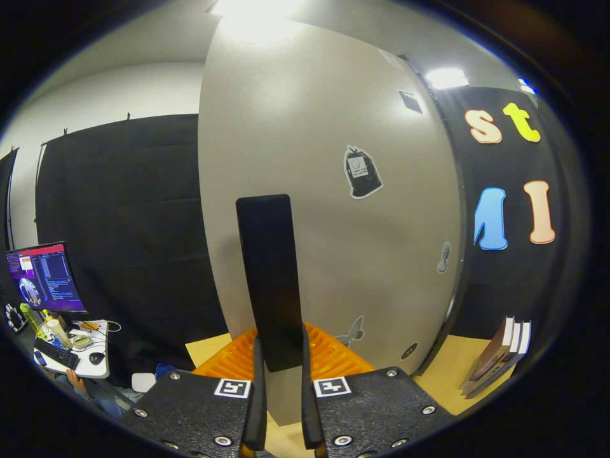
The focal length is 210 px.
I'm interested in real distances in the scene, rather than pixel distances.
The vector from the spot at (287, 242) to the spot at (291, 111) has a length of 13.0 cm.
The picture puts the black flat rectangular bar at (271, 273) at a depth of 12.0 cm.
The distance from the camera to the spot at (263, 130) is 14.4 cm.
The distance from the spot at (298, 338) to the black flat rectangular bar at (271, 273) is 6.0 cm.
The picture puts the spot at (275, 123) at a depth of 14.8 cm.
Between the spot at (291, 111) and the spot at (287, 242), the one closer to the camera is the spot at (287, 242).
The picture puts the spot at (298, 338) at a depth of 12.8 cm.
